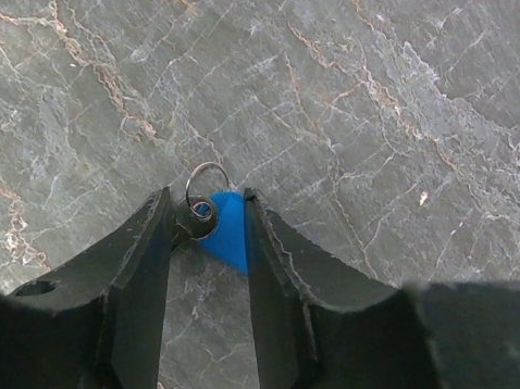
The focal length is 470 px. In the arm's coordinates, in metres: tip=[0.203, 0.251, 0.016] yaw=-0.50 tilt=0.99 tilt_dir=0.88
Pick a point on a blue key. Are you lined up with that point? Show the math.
Blue key: pixel (225, 242)
Where the gripper would land if lowered straight down: (201, 198)
Offset right in the picture ≈ 0.008 m
Offset up in the picture ≈ -0.015 m
Picture right, in the arm's axes = (cos(yaw), sin(yaw)) = (cos(-0.50), sin(-0.50)) = (0.878, -0.479)
Picture up, in the arm's axes = (-sin(yaw), cos(yaw)) = (0.479, 0.878)
Move = offset right × picture right + offset up × picture up = 0.008 × (0.878, -0.479) + (-0.015) × (0.479, 0.878) = (0.000, -0.017) m
Target = tip + move = (0.203, 0.251) + (0.000, -0.017) = (0.203, 0.234) m
Distance to move = √(0.000² + (-0.017)²) = 0.017 m
Lined up (within 0.02 m)? 0.017 < 0.02, so yes
